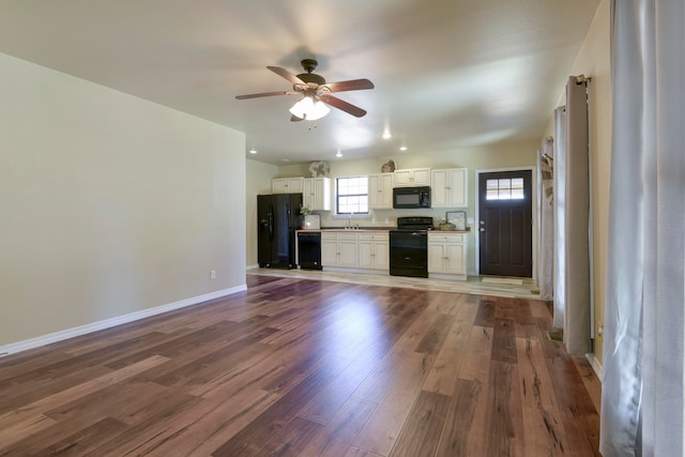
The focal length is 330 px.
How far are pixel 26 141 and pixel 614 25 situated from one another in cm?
444

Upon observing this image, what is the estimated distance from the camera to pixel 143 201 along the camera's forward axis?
3.95 m

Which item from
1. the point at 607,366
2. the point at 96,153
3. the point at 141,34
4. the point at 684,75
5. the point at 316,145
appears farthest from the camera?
the point at 316,145

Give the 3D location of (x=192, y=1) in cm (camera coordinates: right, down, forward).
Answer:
(-98, -148, 213)

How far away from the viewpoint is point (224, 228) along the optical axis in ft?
16.6

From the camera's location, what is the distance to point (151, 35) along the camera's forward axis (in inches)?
99.3

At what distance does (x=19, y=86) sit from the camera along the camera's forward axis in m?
2.94

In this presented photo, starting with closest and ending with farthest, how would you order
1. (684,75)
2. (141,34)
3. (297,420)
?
(684,75), (297,420), (141,34)

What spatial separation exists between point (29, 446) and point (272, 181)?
275 inches

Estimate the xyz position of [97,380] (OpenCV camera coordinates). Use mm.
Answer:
(-1798, 1118, 2410)

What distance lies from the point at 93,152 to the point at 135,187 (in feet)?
1.78

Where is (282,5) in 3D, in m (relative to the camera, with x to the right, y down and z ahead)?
(-0.40, -1.48, 2.18)

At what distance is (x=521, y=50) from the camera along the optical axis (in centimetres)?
280

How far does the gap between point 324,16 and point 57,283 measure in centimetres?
343

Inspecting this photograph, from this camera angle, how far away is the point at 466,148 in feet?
21.5

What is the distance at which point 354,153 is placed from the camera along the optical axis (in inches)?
278

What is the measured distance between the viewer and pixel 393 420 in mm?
1897

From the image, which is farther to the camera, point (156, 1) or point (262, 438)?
point (156, 1)

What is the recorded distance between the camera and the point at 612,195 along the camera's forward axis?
158cm

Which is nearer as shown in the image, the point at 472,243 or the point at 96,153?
the point at 96,153

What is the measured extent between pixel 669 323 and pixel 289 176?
26.1 feet

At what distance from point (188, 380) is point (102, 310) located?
1.88 metres

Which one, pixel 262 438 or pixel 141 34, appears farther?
pixel 141 34
